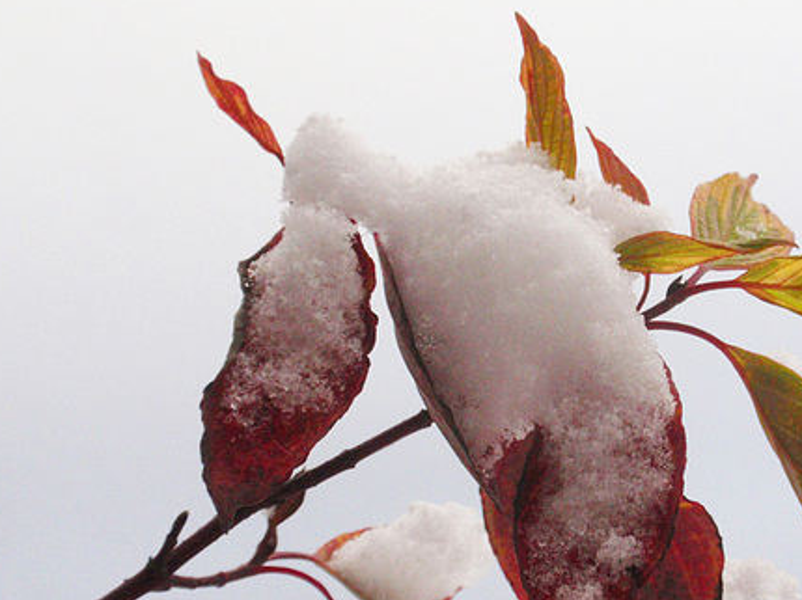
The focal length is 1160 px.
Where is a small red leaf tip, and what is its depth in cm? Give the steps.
Position in the image: (239, 109)
Opposite edges: (198, 54), (284, 161)
Size in pixels = √((284 − 198)² + (161 − 54)²) = 137 px
Actual size ≈ 2.4 cm
Depth = focal length × actual size ÷ size in pixels = 1160 × 2.4 ÷ 137 = 20.3 cm
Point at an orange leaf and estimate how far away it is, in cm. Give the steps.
Position in the image: (545, 103)
Opposite edges: (523, 17), (564, 174)
Size in pixels = √((564 − 523)² + (174 − 17)²) = 162 px
Actual size ≈ 2.9 cm
Depth = focal length × actual size ÷ size in pixels = 1160 × 2.9 ÷ 162 = 20.8 cm
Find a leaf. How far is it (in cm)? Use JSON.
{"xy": [553, 485], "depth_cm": 17.9}
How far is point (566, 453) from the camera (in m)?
0.179
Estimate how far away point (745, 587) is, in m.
0.259
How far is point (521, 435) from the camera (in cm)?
17.7
